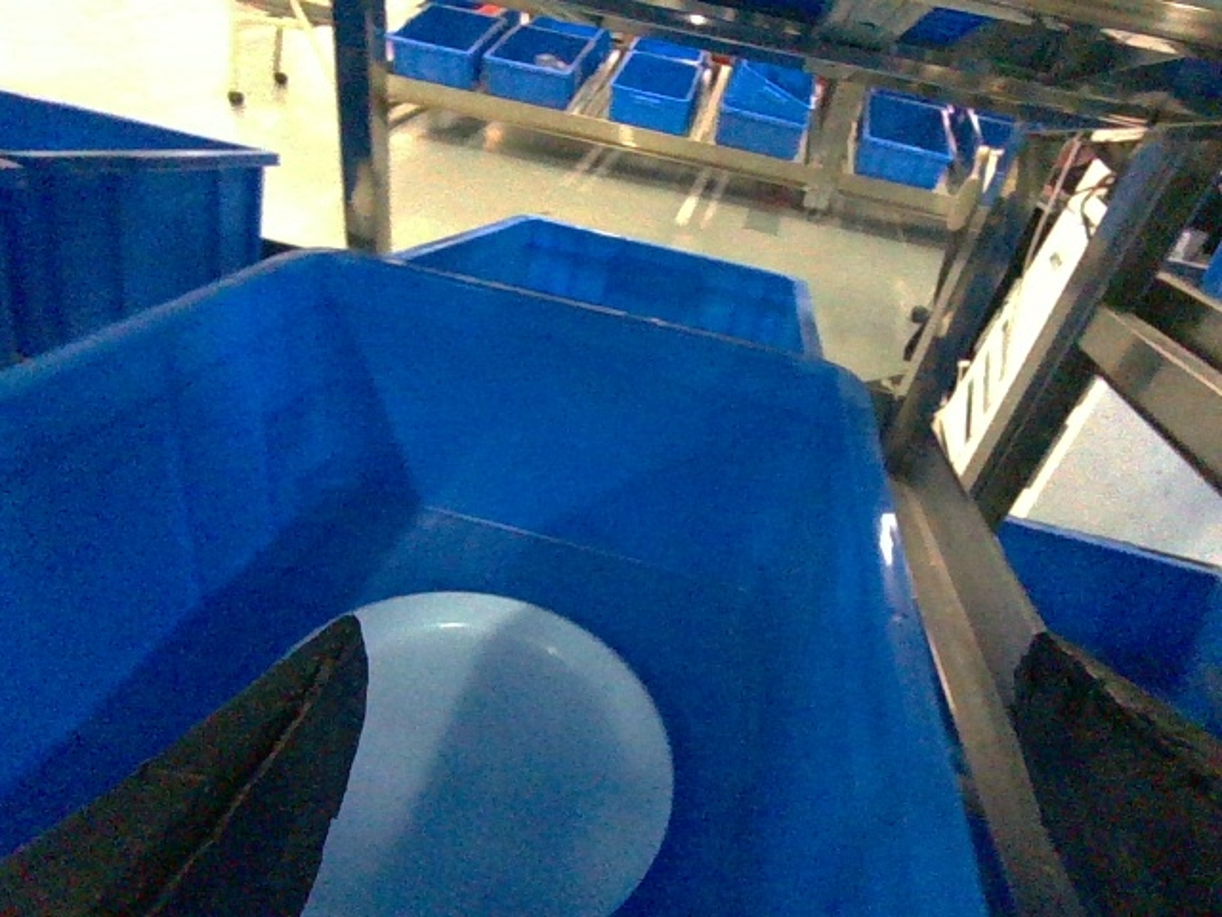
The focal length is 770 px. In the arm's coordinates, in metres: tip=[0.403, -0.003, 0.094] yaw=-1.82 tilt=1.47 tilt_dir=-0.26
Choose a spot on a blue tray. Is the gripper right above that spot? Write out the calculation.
Blue tray: at (312, 440)
Going straight down, the gripper lands: below the picture
Gap right in the picture ≈ -0.174 m
Gap up in the picture ≈ 0.319 m
Picture right, in the arm's axes = (cos(yaw), sin(yaw)) = (cos(-1.82), sin(-1.82)) = (-0.247, -0.969)
Picture up, in the arm's axes = (-sin(yaw), cos(yaw)) = (0.969, -0.247)
Move = gap right × picture right + gap up × picture up = -0.174 × (-0.247, -0.969) + 0.319 × (0.969, -0.247) = (0.352, 0.090) m
Target = tip + move = (0.403, -0.003) + (0.352, 0.090) = (0.755, 0.087) m
Distance to move = √(0.352² + 0.090²) = 0.363 m
Lined up (within 0.02 m)? 0.363 ≥ 0.02, so no
